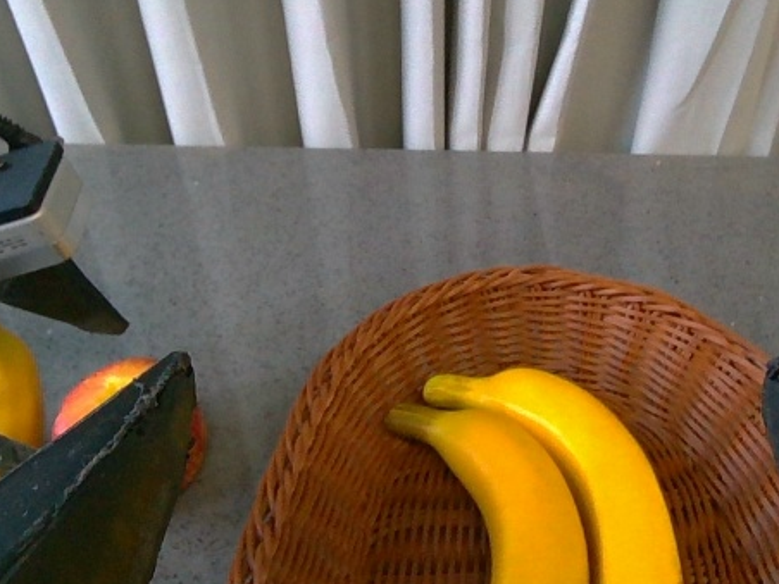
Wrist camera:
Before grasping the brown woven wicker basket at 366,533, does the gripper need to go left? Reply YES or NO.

YES

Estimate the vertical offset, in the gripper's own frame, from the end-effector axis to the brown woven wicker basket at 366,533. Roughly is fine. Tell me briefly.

It's 21 centimeters down.

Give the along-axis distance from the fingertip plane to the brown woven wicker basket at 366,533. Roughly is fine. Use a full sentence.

The approach-axis offset between the TCP and the brown woven wicker basket at 366,533 is 12 centimeters.

